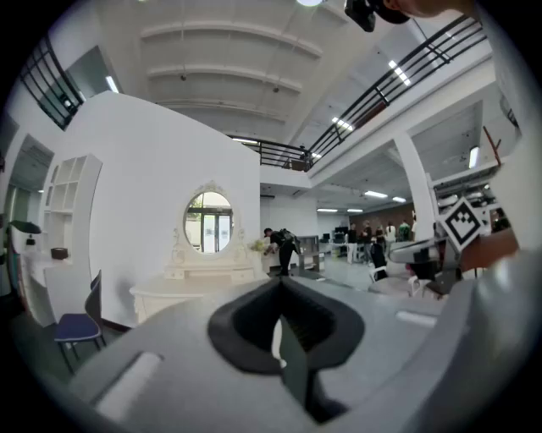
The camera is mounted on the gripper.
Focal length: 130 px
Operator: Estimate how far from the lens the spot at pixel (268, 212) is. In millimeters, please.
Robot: About 4092 millimeters.
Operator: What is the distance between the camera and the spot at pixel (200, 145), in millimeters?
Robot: 1159 millimeters or so.
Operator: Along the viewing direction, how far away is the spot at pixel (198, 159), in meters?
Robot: 1.131 meters from the camera.
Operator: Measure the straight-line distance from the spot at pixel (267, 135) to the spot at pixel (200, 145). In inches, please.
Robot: Around 201.3 inches, point to point.
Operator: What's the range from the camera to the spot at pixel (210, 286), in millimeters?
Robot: 755 millimeters or so.
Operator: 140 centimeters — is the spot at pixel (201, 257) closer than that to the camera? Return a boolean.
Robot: true
